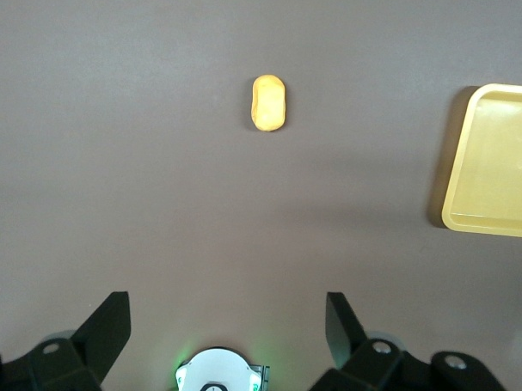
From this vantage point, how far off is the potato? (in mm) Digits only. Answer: 549
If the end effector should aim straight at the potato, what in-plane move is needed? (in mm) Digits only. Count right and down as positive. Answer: (43, -166)
